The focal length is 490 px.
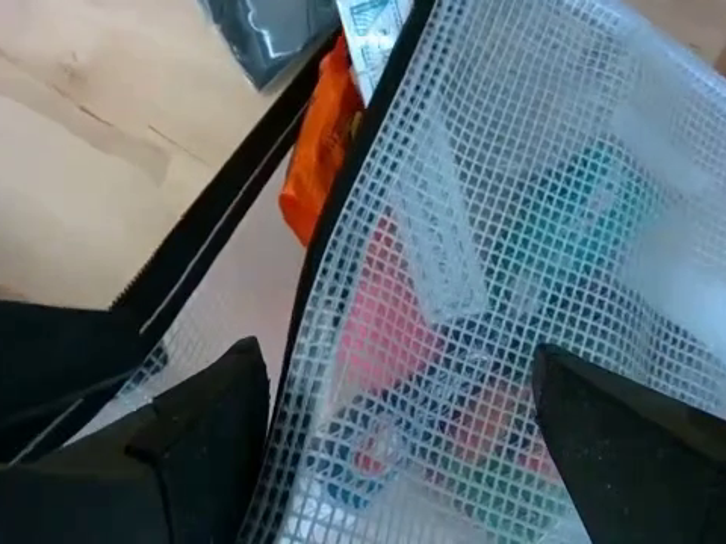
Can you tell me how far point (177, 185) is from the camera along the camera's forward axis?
0.703ft

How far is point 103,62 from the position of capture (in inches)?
8.32

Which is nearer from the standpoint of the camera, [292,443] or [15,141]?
[292,443]

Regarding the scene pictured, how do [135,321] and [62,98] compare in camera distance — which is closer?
[135,321]

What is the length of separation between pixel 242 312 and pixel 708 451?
185mm

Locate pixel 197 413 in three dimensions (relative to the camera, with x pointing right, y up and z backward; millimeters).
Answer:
(-24, -20, -70)

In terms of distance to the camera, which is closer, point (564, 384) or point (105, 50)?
point (564, 384)

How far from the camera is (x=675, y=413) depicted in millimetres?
72

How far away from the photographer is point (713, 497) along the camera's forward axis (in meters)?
0.058

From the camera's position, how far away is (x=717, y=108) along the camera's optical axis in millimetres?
165

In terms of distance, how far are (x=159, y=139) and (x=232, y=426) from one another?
0.561 ft

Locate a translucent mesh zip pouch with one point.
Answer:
(536,257)

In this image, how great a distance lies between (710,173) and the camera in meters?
0.160

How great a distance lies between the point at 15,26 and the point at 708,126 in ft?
0.921

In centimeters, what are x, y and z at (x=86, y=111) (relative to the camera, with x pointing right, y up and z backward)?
(-12.3, 7.2, -21.6)

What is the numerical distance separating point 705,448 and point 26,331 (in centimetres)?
10.9

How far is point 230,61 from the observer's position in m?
0.203

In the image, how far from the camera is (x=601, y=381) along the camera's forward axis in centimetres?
8.4
